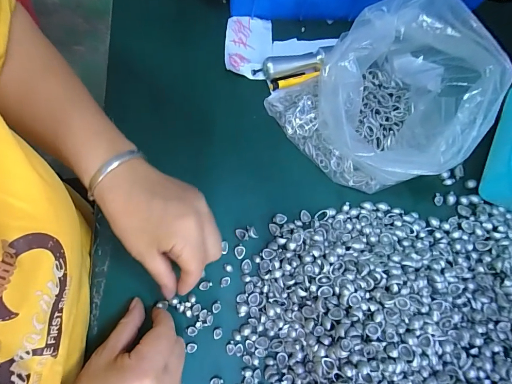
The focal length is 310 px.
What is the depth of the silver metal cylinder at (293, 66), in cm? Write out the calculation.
Opposite edges: (262, 70), (323, 58)
True size ~ 6.7 cm
Size in the image = sqrt((323 - 262)**2 + (70 - 58)**2) = 62 px
Distance from the camera = focal length * true size / size in the image = 310 * 6.7 / 62 = 33.5 cm
